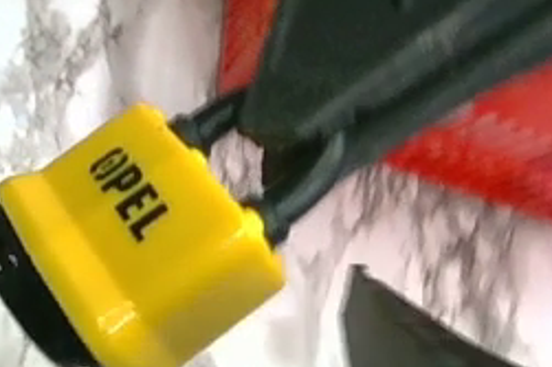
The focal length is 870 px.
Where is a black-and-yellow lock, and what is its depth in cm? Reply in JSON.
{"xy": [130, 260], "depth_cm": 14.0}
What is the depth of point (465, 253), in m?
0.611
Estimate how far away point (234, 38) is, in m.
0.553
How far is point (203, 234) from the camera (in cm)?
13.8
